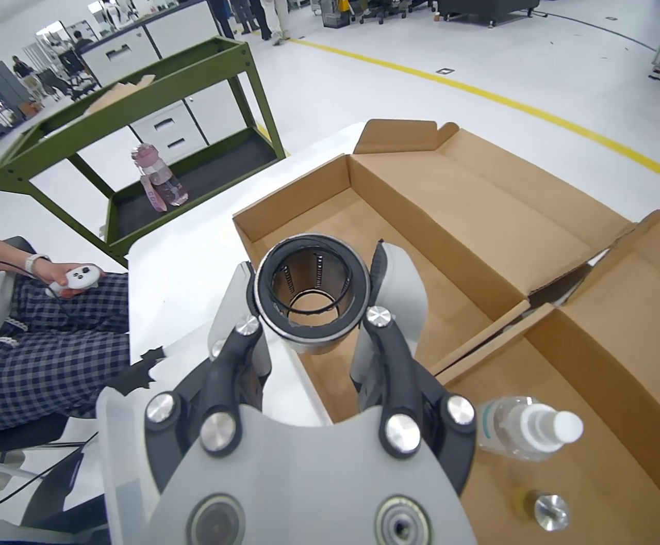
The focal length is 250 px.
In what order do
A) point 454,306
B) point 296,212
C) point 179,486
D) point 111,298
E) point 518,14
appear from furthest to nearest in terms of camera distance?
point 518,14, point 111,298, point 296,212, point 454,306, point 179,486

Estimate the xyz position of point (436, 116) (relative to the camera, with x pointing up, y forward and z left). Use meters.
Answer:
(0.965, 1.612, -0.766)

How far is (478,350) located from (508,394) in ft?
0.268

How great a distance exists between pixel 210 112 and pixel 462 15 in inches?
126.22

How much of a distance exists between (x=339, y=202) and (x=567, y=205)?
345 millimetres

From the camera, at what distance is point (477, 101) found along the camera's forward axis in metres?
1.625

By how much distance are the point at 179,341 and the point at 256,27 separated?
211.35 inches

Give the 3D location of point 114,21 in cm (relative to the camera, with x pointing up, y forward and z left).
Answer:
(387.4, 355.5, 339.0)

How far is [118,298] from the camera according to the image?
0.580 m

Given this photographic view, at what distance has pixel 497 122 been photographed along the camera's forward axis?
4.775 feet

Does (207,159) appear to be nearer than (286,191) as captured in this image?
No

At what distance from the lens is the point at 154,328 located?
38.0 cm

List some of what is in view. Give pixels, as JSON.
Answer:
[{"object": "cylinder", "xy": [310, 293]}]

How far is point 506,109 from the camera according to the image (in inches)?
59.92

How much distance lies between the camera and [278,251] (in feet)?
0.378

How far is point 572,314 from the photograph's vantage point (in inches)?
7.86

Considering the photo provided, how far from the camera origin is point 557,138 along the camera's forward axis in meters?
1.282

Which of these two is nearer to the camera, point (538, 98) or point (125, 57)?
point (125, 57)
